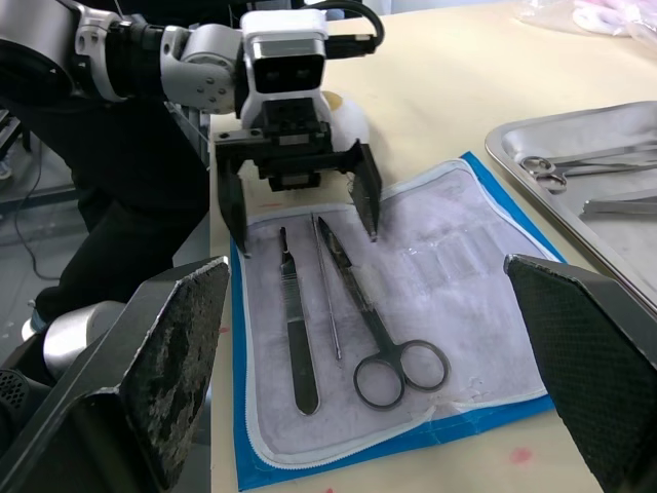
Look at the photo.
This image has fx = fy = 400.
Question: In three-dimensional space, how far apart are the metal tray at pixel x=575, y=136 and the spot at pixel x=262, y=457?
Answer: About 0.346 metres apart.

Question: How far is the spot at pixel x=565, y=402 from me, looking through this camera?
Answer: It's 0.077 metres away.

Question: how far away is the metal tray at pixel x=575, y=136 from the camera in this shot
Answer: Depth: 0.338 metres.

Question: Let me check the distance from the spot at pixel x=232, y=154 to the spot at pixel x=583, y=382.
Answer: About 0.226 metres apart.

